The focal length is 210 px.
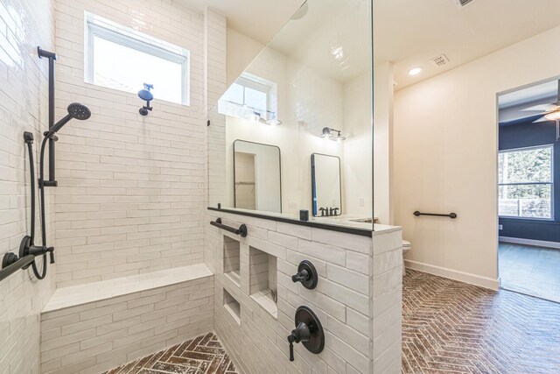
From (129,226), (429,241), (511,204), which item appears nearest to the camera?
(129,226)

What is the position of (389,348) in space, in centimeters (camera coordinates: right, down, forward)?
(43, 63, 82)

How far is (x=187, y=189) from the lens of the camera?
2.32 m

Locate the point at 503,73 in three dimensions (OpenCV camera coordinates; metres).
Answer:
(2.78, -1.41, 2.63)

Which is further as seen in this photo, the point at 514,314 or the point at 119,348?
the point at 514,314

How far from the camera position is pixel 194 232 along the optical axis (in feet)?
7.73

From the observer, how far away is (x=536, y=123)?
472 cm

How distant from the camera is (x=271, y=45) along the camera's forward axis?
80.0 inches

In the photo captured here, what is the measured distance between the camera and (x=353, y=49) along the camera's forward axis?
1.64m

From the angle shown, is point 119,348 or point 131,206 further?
point 131,206

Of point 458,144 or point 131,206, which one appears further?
point 458,144

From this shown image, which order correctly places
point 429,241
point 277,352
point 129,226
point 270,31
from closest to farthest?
1. point 277,352
2. point 129,226
3. point 270,31
4. point 429,241

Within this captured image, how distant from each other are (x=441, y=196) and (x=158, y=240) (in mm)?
3835

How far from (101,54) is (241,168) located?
168cm

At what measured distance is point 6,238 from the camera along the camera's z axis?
42.4 inches

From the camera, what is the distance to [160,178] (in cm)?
216

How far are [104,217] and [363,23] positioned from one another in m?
2.48

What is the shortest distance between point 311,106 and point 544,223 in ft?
20.9

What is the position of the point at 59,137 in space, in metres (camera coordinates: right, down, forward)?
(-1.79, -0.40, 1.73)

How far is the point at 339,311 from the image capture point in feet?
2.82

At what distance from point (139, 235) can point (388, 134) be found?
324 cm

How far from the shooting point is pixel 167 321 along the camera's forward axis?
1.87 meters

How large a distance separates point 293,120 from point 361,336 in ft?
5.96
